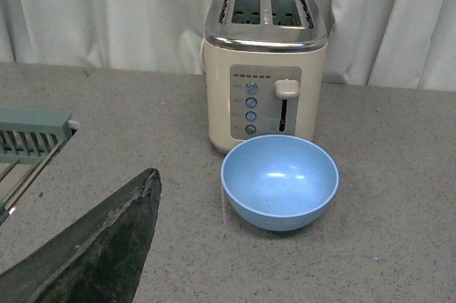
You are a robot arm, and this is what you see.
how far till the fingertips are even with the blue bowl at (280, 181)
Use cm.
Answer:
29.2
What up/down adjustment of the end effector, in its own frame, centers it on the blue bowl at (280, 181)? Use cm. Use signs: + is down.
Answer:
24.4
